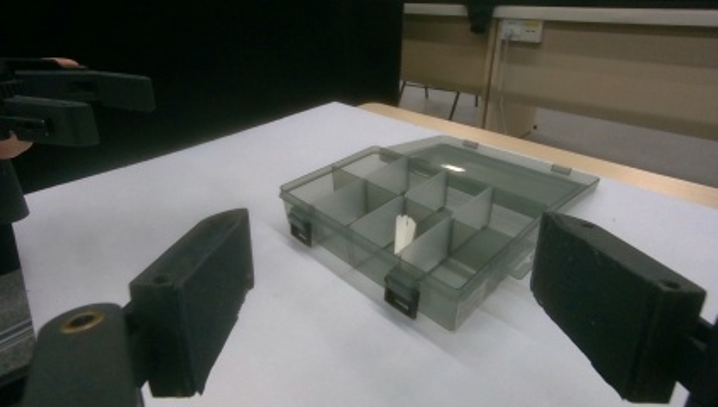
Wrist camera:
The box located at <356, 258> appears at a camera distance of 28.8 centimeters.
The camera sees the surface at <347, 385> at a depth of 21.5 centimeters.
The surface at <320, 360> has a depth from the camera of 23.1 centimeters.
Between the surface at <349, 163> and the surface at <217, 387>, the one more in the foreground is the surface at <217, 387>.
Between the surface at <46, 212> and the box located at <356, 258>, the distance is 35.9 centimeters.
distance from the surface at <407, 312> to the surface at <320, 360> is roughly 6.4 centimeters
The image puts the surface at <46, 212> at a depth of 40.0 centimeters.
